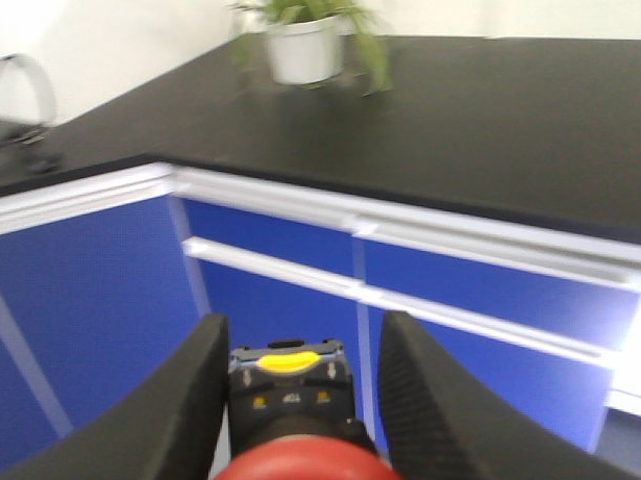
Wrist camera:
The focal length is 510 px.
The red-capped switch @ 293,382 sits 4.4 in from the camera.
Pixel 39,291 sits 39.6 in from the camera.
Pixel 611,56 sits 40.9 in from the camera.
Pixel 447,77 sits 41.2 in from the camera.
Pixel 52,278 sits 39.4 in from the camera.
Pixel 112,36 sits 44.3 in from the camera.
